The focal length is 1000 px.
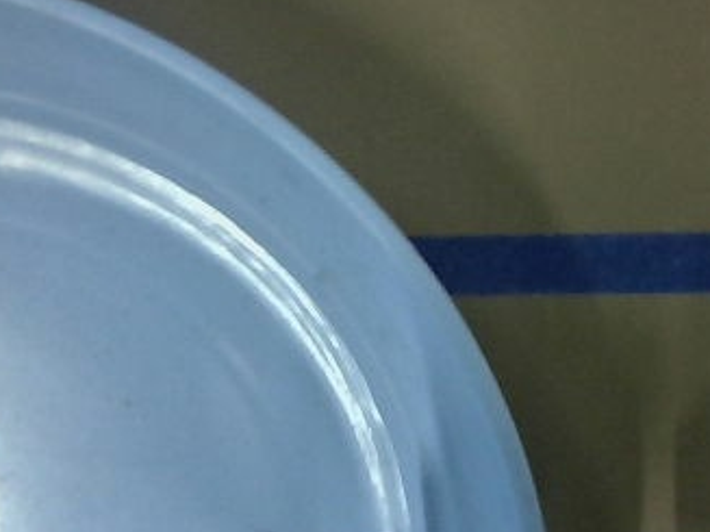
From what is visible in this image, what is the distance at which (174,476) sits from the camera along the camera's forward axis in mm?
175

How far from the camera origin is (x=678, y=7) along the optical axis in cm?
14.9

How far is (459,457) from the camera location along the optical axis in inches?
6.18

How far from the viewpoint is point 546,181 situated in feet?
0.516

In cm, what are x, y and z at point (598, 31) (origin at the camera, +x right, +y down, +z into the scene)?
(3.7, -3.6, 15.1)

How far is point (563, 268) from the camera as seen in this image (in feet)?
0.525

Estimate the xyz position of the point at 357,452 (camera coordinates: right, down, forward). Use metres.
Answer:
(0.000, 0.031, 0.168)

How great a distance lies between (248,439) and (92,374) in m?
0.028

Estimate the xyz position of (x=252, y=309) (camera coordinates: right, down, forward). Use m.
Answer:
(-0.016, 0.007, 0.166)

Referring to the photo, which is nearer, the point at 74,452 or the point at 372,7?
the point at 372,7

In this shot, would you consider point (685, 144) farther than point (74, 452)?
No

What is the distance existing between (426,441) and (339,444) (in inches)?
0.63

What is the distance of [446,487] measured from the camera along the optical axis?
6.34 inches

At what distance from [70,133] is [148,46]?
2.2 centimetres

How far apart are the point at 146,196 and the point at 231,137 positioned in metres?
0.020

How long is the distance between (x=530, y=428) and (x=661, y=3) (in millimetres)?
72

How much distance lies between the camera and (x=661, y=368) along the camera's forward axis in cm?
16.2

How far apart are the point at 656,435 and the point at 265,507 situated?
0.067m

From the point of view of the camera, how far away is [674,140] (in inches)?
6.04

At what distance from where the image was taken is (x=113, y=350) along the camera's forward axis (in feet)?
0.562

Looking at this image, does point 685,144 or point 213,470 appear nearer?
point 685,144
